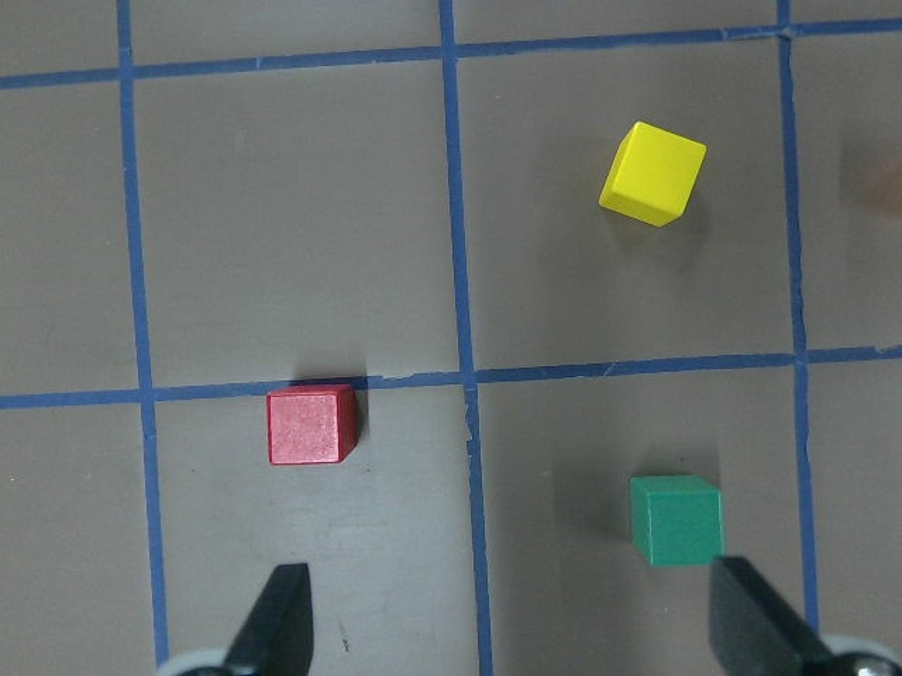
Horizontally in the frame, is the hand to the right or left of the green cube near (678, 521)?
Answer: left
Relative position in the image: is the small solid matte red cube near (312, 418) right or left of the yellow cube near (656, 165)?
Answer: left
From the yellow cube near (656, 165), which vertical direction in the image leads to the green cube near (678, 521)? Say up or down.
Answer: down
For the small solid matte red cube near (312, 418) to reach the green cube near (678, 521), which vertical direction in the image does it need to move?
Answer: down
